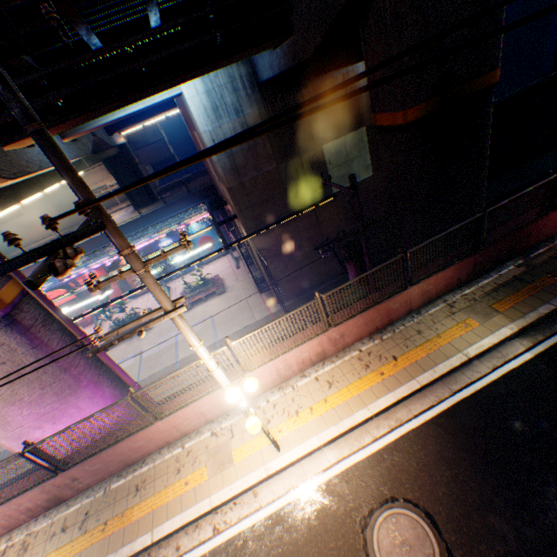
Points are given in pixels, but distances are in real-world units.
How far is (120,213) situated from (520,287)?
4289 centimetres

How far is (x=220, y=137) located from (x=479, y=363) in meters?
14.6

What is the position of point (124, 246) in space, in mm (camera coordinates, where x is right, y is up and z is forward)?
(-2381, 490, 4293)

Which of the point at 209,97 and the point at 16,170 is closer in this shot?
the point at 16,170

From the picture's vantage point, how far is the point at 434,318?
8047mm

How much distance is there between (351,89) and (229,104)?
6.98m

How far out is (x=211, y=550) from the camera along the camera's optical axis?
5.68 m

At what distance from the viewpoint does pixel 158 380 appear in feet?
21.2

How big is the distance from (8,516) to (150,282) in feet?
25.3

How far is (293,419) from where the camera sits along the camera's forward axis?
7031mm

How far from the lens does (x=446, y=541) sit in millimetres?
4719

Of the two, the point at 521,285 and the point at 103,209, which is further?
the point at 521,285

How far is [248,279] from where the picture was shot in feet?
81.6

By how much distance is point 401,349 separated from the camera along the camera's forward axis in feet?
25.0

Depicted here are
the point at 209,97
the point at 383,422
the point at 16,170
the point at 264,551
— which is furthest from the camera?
the point at 209,97

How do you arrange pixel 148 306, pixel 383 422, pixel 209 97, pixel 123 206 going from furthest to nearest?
1. pixel 123 206
2. pixel 148 306
3. pixel 209 97
4. pixel 383 422

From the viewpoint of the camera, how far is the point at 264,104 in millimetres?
14539

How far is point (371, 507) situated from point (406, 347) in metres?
3.78

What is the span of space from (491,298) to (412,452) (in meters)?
4.94

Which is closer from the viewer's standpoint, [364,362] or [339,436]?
[339,436]

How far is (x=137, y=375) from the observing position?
19.6 meters

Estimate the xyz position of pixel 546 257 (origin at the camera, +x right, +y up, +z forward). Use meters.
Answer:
(8.14, 0.65, 8.45)

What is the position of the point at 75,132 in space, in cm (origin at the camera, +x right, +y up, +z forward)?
(-922, 662, 1264)
